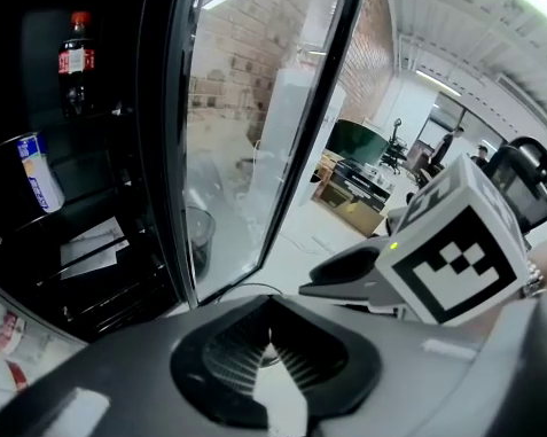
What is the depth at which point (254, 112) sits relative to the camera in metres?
0.298

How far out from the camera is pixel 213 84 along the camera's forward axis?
0.203 m

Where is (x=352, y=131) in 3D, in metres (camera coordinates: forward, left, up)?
(1.711, -0.884, 0.959)

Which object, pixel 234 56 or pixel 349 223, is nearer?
pixel 234 56

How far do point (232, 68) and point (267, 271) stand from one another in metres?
0.795

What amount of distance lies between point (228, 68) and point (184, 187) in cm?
19.7

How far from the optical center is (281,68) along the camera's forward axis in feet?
0.883

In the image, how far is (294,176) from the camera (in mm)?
499

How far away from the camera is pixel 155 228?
30.8cm

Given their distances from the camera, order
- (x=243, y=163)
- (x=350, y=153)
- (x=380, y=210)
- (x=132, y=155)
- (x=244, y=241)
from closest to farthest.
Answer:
1. (x=132, y=155)
2. (x=243, y=163)
3. (x=244, y=241)
4. (x=380, y=210)
5. (x=350, y=153)

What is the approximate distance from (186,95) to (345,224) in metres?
1.366

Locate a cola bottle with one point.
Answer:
(75, 60)

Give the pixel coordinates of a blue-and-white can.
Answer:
(37,174)

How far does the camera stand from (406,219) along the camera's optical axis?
0.105 m

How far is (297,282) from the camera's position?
83.6 cm

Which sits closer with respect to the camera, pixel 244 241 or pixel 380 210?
pixel 244 241

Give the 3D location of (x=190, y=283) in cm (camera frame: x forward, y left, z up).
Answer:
(43.2, 22.5, -18.2)

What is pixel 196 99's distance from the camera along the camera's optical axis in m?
0.198

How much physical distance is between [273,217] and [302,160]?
0.224m
